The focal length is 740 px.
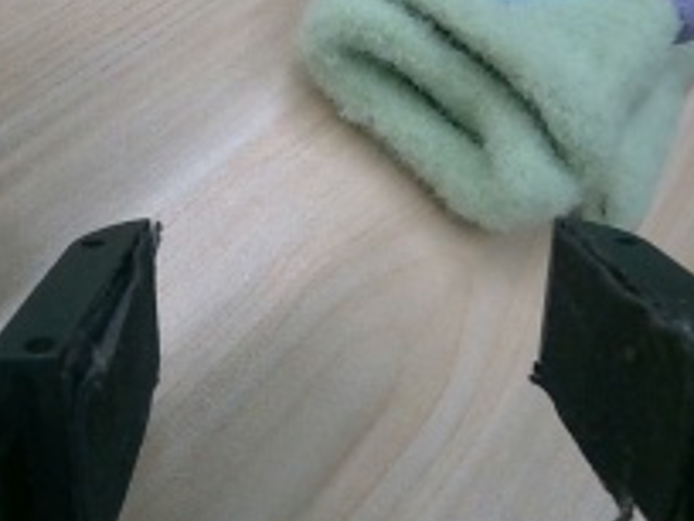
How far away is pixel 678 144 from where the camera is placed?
0.185 m

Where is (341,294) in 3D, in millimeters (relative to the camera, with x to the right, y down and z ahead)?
(-1, 6, 140)

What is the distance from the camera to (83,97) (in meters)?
0.141

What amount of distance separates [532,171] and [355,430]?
2.28 inches

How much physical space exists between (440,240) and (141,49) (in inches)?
2.90

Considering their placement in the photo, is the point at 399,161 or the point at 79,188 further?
the point at 399,161

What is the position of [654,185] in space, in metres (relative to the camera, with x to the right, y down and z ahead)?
(0.068, -0.017, 0.167)

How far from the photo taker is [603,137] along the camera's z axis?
140 millimetres

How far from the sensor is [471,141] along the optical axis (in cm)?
14.8

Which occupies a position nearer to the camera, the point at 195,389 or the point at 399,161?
the point at 195,389

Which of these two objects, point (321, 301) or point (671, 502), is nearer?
point (671, 502)

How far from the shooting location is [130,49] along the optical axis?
5.88 inches

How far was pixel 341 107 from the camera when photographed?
15.5cm

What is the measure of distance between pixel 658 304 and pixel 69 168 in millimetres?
102

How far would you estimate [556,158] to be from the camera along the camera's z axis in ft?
0.467

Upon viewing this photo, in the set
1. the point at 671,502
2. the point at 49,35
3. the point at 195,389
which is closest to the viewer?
the point at 671,502

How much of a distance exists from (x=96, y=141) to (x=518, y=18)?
85 mm

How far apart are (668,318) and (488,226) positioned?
7.3 centimetres

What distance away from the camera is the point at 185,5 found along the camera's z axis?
159 millimetres

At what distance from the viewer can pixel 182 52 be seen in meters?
0.153

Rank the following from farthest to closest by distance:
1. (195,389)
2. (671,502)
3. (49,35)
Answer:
(49,35) > (195,389) > (671,502)

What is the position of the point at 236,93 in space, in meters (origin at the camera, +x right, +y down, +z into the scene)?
(-0.023, -0.035, 0.152)
